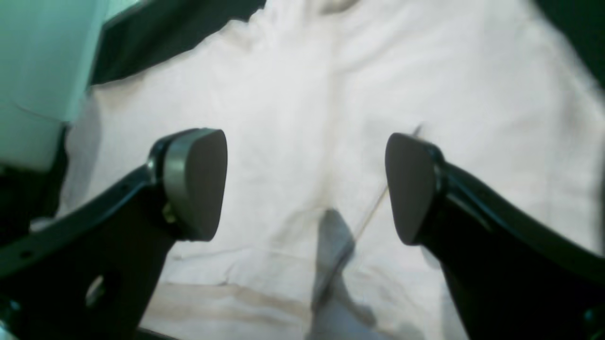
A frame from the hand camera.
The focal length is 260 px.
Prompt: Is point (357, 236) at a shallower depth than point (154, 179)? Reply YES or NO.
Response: NO.

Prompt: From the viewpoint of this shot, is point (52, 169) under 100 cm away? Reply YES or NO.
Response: YES.

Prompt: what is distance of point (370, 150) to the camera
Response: 22.4 cm.

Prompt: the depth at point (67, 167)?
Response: 49.6 cm.

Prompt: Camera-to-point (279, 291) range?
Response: 23.1 cm.

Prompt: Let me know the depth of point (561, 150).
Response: 16.4 cm.

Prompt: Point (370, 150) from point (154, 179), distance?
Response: 18.3 cm.

